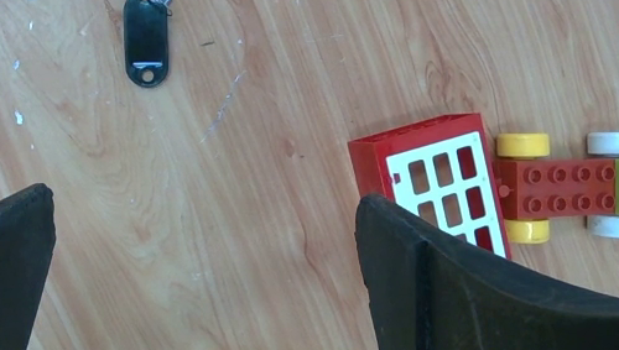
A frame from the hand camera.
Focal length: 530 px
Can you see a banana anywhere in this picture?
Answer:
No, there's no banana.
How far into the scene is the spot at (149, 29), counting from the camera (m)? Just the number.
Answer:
0.255
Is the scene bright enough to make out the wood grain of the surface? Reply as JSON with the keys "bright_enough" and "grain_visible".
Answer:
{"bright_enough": true, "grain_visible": true}
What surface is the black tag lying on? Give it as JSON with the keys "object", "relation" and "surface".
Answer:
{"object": "black tag", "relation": "on", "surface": "wooden tabletop"}
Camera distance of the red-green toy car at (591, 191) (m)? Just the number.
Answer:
0.326
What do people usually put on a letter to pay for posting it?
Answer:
A postage stamp.
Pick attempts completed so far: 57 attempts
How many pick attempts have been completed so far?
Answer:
So far, 57 pick attempts have been completed.
